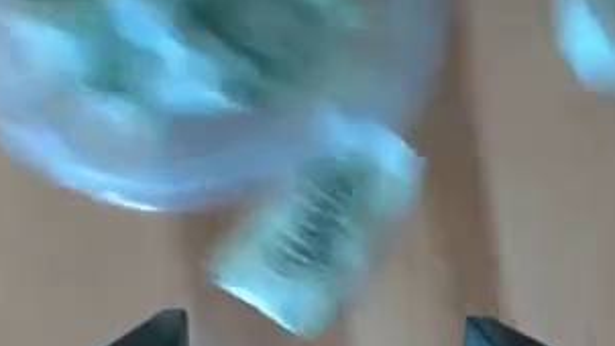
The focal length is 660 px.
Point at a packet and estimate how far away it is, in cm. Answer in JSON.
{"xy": [292, 263], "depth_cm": 18.4}
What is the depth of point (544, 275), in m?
0.186
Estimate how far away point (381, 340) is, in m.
0.189
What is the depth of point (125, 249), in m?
0.186
